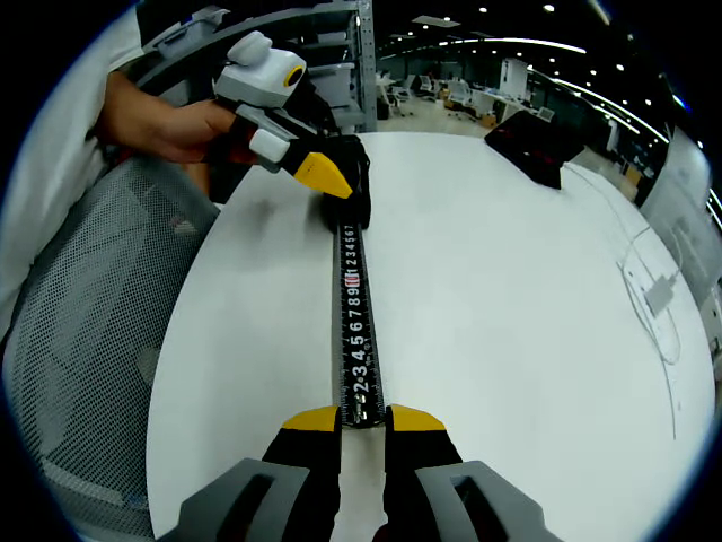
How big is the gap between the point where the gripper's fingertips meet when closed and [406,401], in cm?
2.8

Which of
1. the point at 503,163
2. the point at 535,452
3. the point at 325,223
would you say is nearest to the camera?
the point at 535,452

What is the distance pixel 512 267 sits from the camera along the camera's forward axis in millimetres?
202

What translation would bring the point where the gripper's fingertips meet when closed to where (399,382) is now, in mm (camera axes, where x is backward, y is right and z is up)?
(-20, 19, 0)

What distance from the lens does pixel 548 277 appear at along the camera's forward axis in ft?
0.632

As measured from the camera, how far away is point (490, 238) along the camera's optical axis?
0.227 m

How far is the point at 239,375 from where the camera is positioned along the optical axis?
5.88 inches

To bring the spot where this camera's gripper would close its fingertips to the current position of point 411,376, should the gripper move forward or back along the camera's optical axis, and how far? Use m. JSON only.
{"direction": "forward", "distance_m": 0.022}

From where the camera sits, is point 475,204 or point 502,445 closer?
point 502,445

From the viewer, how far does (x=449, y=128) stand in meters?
2.576

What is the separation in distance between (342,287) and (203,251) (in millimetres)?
195

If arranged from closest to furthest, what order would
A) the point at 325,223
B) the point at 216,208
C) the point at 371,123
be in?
the point at 325,223
the point at 216,208
the point at 371,123

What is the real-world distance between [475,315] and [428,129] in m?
3.171

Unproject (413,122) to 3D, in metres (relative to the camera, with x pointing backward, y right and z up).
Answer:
(-2.713, 0.695, 2.316)

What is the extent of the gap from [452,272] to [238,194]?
1.083 feet

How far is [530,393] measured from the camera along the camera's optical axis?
0.130 meters

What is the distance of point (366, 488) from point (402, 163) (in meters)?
0.403

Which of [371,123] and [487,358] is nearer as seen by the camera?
[487,358]

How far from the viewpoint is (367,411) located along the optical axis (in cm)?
10.9

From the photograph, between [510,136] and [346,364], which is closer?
[346,364]

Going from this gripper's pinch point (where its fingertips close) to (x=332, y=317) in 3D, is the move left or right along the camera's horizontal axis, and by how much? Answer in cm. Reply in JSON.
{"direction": "left", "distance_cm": 2.8}

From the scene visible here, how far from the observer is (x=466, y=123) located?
2892mm

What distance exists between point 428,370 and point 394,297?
64 millimetres

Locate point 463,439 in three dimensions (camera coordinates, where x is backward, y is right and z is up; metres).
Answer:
(-0.118, 0.062, -0.095)

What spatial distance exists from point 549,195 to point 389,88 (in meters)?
4.470

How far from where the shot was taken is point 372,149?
0.389 meters

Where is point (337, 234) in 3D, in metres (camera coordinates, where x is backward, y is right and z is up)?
(-0.219, -0.024, 0.050)
